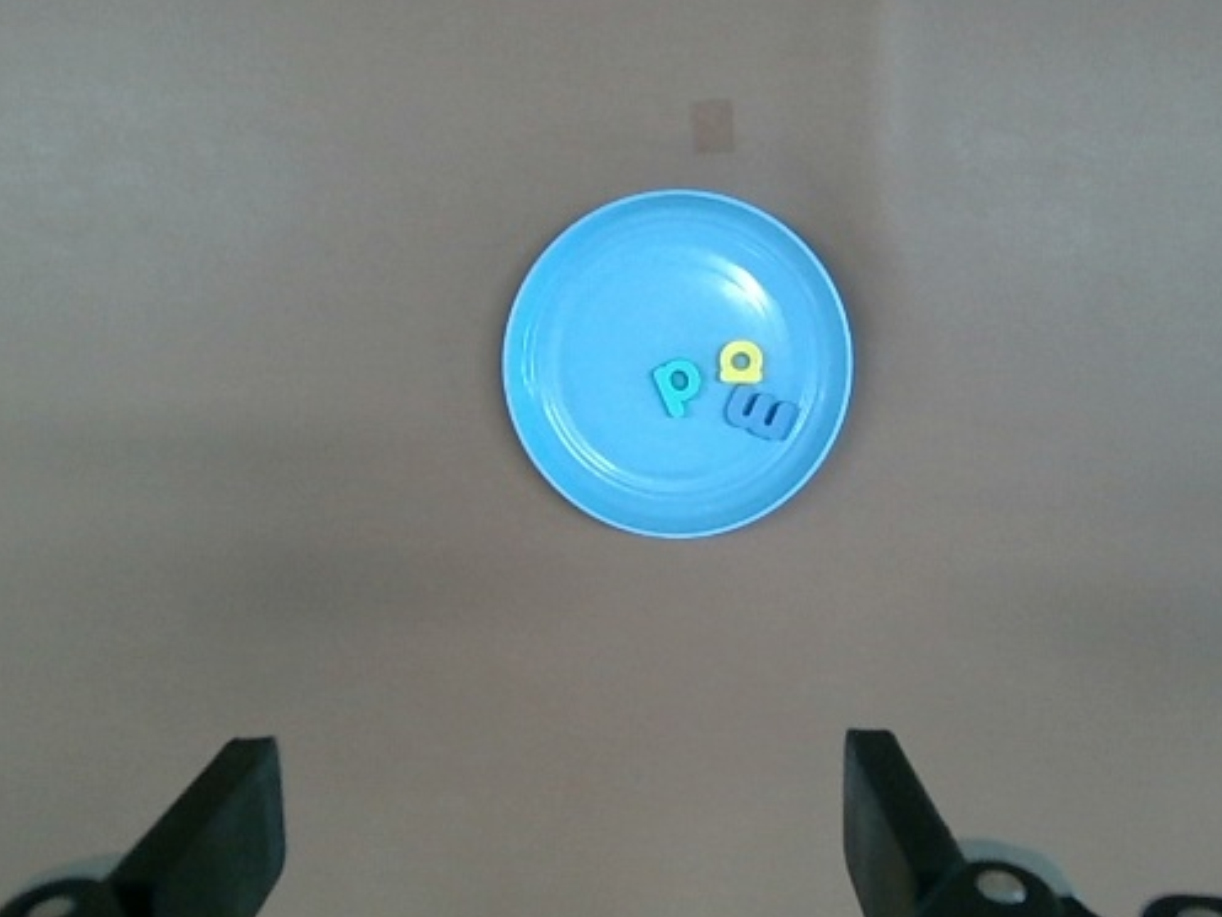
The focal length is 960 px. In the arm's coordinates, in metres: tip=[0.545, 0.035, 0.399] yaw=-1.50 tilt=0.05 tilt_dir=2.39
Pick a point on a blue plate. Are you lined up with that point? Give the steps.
Blue plate: pixel (655, 428)
Going straight down, the gripper lands at: (635, 414)
Error right in the image ≈ 0.011 m
Error up in the image ≈ -0.009 m
Image right, in the arm's axes = (cos(yaw), sin(yaw)) = (cos(-1.50), sin(-1.50)) = (0.071, -0.997)
Image up, in the arm's axes = (-sin(yaw), cos(yaw)) = (0.997, 0.071)
Move = error right × image right + error up × image up = 0.011 × (0.071, -0.997) + (-0.009) × (0.997, 0.071) = (-0.008, -0.012) m
Target = tip + move = (0.545, 0.035) + (-0.008, -0.012) = (0.537, 0.023) m
Length of the move = √((-0.008)² + (-0.012)²) = 0.014 m
Lined up (within 0.02 m)? 0.014 < 0.02, so yes
